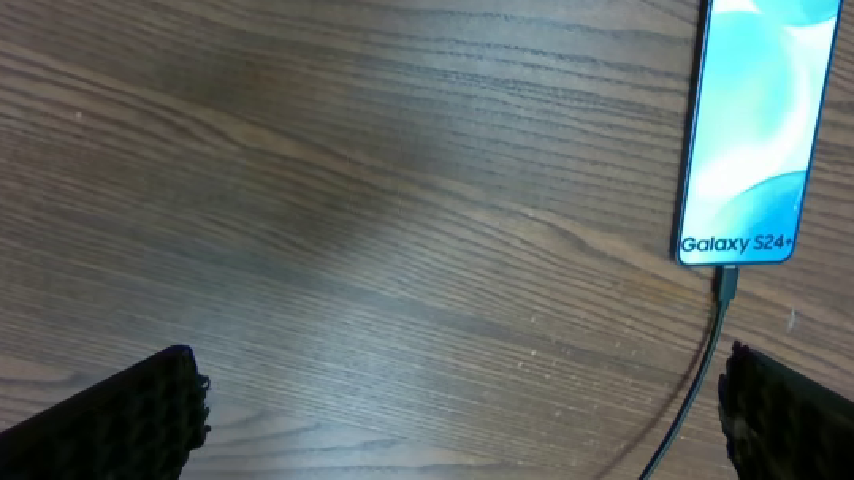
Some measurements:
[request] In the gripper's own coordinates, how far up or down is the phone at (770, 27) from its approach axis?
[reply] up: 3.3 cm
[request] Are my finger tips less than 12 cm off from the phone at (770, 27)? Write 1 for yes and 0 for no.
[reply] 0
